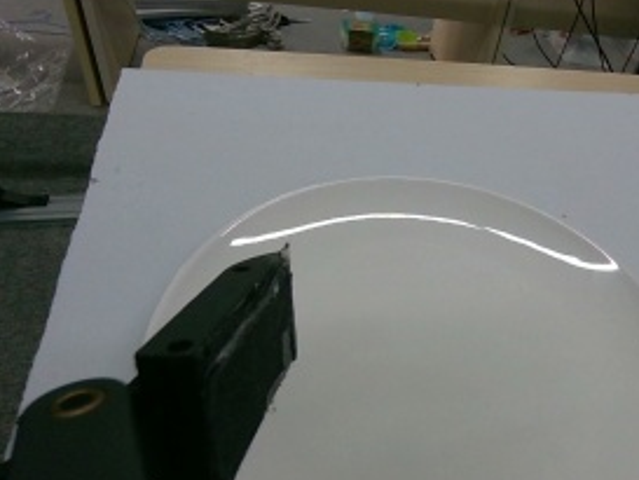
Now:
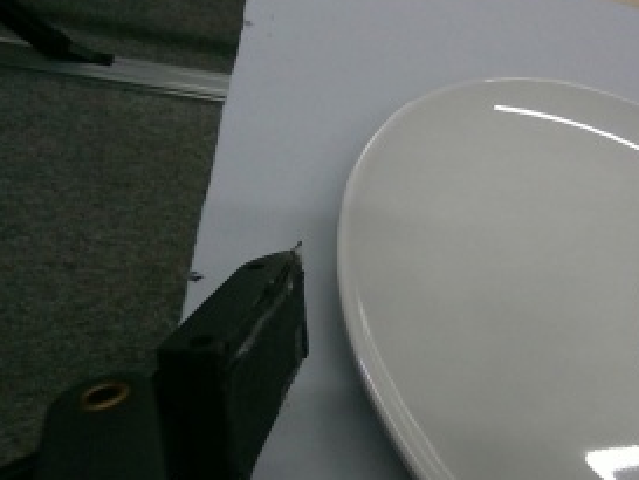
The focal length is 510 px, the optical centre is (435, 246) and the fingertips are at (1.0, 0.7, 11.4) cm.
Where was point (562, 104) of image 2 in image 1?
[396, 195]
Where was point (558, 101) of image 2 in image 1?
[392, 197]
